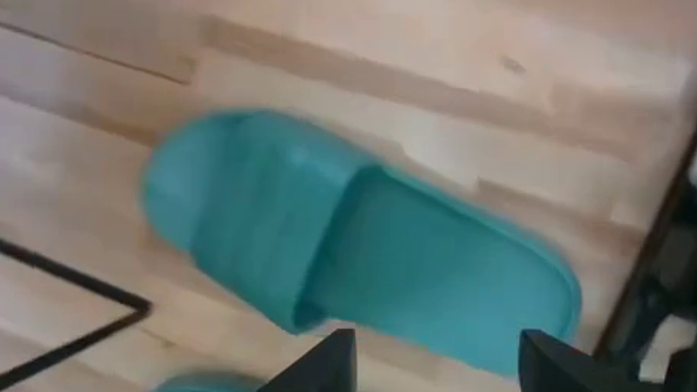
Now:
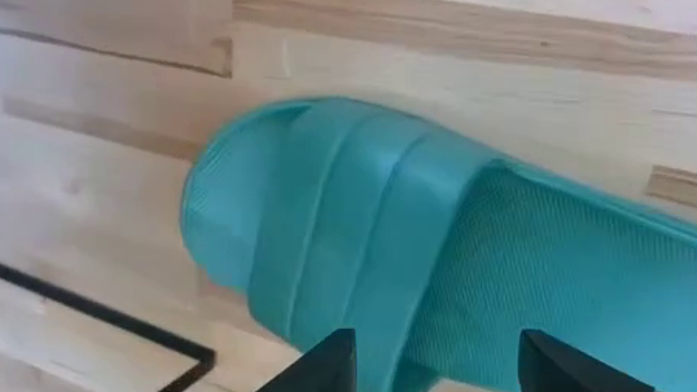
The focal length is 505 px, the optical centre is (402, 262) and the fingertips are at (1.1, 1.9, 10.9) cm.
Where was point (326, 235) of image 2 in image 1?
[255, 208]
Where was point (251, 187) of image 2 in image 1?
[203, 168]
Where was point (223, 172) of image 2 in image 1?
[179, 156]
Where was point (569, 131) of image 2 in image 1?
[426, 150]
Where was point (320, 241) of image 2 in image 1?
[250, 212]
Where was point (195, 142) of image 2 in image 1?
[157, 132]
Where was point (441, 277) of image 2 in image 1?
[333, 241]
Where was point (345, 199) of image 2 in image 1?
[272, 180]
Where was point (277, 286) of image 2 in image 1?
[216, 243]
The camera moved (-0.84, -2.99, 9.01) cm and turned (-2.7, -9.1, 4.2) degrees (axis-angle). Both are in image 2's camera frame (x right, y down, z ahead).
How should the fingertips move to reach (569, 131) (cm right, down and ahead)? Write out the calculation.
Same point in image 1: (426, 150)
Lens distortion: small
With the camera's turn undone = (426, 150) rotated by (2.7, 9.1, -4.2) degrees = (499, 118)
Shift in x = 499 - 569 = -70 px
Pixels from centre = 499 - 402 = 97 px
Depth = (focal length * move right - pixels from centre * move ahead) / shift = (505 * (-0.84) - 97 * 9.01) / (-70) = (-424.2 - 873.97) / (-70) = -1298.17 / (-70) = 18.5 cm
Right of the camera = (x - centre x) * depth / focal length = (569 - 402) * 18.5 / 505 = 6.1 cm
Down from the camera = (y - centre y) * depth / focal length = (131 - 262) * 18.5 / 505 = -4.8 cm
From the fingertips = (right, down, depth) - fingertips = (6.1, -4.8, 18.5) - (1.1, 1.9, 10.9) = (5.0, -6.7, 7.6) cm
Would closing now pinch that exact spot? no
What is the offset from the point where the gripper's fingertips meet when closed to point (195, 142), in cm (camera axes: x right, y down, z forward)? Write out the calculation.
Same point in image 1: (157, 132)
Lens distortion: small
With the camera's turn undone = (157, 132) rotated by (2.7, 9.1, -4.2) degrees = (238, 130)
Shift in x = 238 - 195 = 43 px
Pixels from centre = 238 - 402 = -164 px
Depth = (focal length * move right - pixels from centre * move ahead) / shift = (505 * (-0.84) - (-164) * 9.01) / 43 = (-424.2 - (-1477.64)) / 43 = 1053.44 / 43 = 24.5 cm
Right of the camera = (x - centre x) * depth / focal length = (195 - 402) * 24.5 / 505 = -10.0 cm
Down from the camera = (y - centre y) * depth / focal length = (142 - 262) * 24.5 / 505 = -5.8 cm
From the fingertips = (right, down, depth) - fingertips = (-10.0, -5.8, 24.5) - (1.1, 1.9, 10.9) = (-11.1, -7.7, 13.6) cm
Would closing now pinch that exact spot? no
